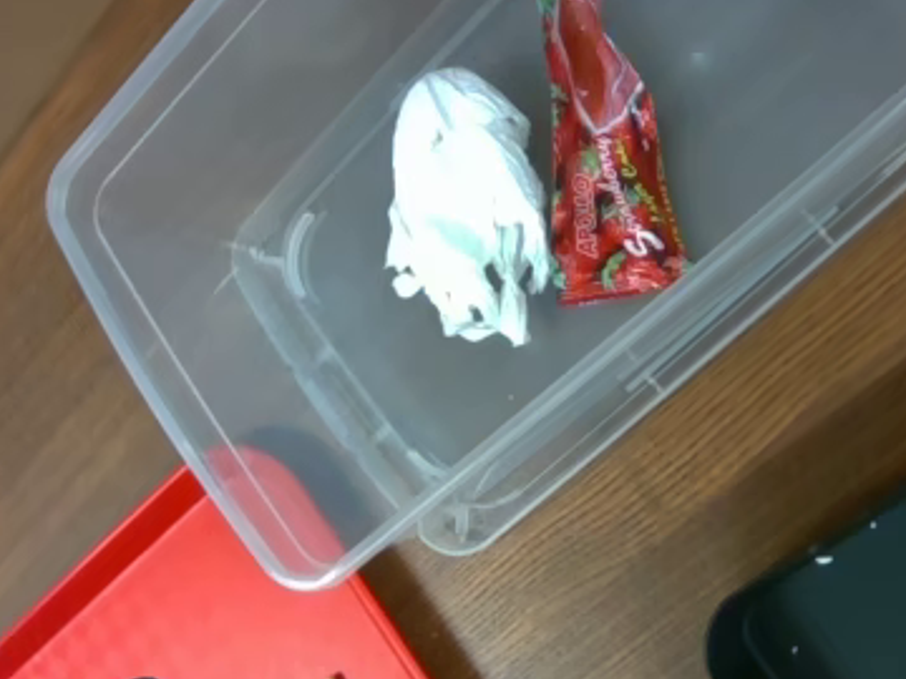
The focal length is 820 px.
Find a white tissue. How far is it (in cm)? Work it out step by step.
Position in the image: (466, 197)
Opposite edges: (470, 74), (470, 340)
Apparent size = 340 - 74 = 266 px
Physical size ≈ 10.4 cm
Distance from the camera = focal length · physical size / apparent size = 820 · 10.4 / 266 = 32.1 cm
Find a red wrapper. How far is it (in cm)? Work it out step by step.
Position in the image: (617, 240)
Opposite edges: (554, 139), (655, 122)
Apparent size = √((655 - 554)² + (139 - 122)²) = 102 px
Physical size ≈ 4.0 cm
Distance from the camera = focal length · physical size / apparent size = 820 · 4.0 / 102 = 32.2 cm
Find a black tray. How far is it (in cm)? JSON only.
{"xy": [824, 650], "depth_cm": 30.5}
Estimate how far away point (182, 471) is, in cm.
37.8
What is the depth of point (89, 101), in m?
0.417
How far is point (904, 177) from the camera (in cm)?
29.8
